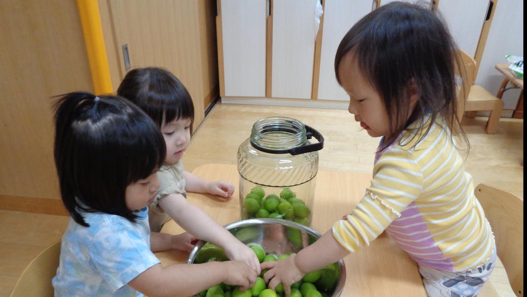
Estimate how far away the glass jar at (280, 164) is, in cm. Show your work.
Edges: (281, 116), (281, 219)
Actual span ≈ 24.0 cm
Span in pixels = 219 − 116 = 103 px
Focal length ≈ 370 px
Distance from the camera = focal length × actual span ÷ span in pixels = 370 × 24.0 ÷ 103 = 86.2 cm
